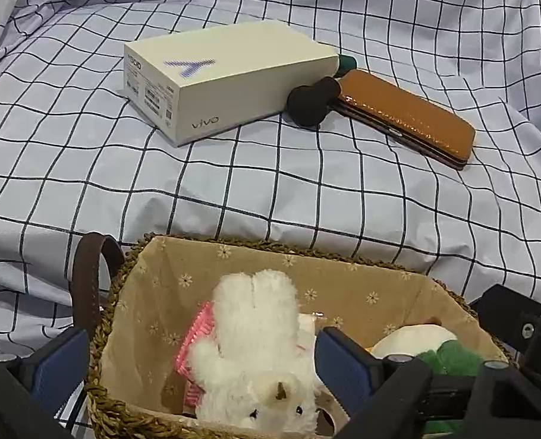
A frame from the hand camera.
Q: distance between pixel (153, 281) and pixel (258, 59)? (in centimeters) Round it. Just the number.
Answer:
21
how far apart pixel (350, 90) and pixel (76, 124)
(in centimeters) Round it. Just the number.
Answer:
26
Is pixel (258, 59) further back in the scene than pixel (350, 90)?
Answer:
no
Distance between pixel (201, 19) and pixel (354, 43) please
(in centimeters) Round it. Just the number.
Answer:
20
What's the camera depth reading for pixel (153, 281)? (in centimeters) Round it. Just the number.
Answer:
27
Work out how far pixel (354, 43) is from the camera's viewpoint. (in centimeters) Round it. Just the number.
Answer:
55
